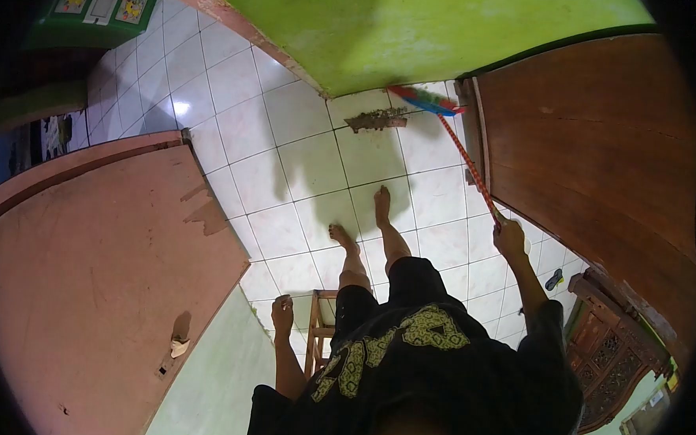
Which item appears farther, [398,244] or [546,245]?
[546,245]

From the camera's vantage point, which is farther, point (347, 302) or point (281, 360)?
point (347, 302)

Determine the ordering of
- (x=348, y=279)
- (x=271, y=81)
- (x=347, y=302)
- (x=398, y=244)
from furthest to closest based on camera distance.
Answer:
(x=271, y=81) → (x=398, y=244) → (x=348, y=279) → (x=347, y=302)

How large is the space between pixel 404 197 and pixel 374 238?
271mm

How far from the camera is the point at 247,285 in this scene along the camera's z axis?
1.461 meters

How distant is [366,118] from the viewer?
108.3 cm

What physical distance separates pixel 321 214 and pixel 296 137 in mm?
415

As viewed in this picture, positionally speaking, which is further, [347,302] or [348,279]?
[348,279]

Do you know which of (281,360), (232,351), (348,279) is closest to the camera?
(281,360)

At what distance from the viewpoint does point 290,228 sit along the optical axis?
1.290m

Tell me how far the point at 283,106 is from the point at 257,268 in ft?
3.144

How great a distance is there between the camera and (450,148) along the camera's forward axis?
1.106 m

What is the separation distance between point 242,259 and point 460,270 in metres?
1.288

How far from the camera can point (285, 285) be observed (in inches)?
56.48

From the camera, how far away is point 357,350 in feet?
0.993

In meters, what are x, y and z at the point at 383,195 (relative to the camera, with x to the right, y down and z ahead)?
(0.175, -0.109, 1.189)

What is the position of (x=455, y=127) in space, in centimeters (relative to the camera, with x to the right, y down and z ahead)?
(53.0, -44.8, 105.3)

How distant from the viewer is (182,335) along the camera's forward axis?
2.195 ft

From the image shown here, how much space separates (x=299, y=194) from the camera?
1.235m

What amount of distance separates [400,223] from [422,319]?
38.19 inches

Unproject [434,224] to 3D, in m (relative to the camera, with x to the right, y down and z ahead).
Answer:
(0.459, 0.035, 1.236)

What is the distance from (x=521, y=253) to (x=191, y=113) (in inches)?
63.07

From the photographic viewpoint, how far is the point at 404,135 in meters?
1.105
